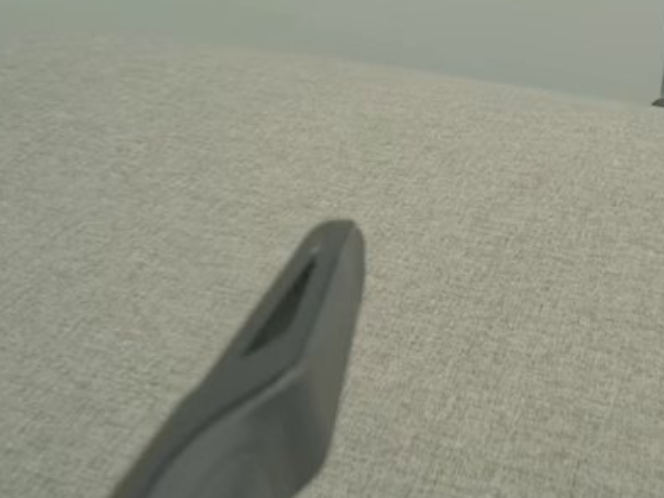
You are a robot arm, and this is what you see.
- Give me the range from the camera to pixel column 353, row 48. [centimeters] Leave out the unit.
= 74.8
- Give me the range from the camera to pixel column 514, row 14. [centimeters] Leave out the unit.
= 66.2
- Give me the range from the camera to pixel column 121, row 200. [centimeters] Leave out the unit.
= 32.7
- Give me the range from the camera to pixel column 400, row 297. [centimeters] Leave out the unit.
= 26.9
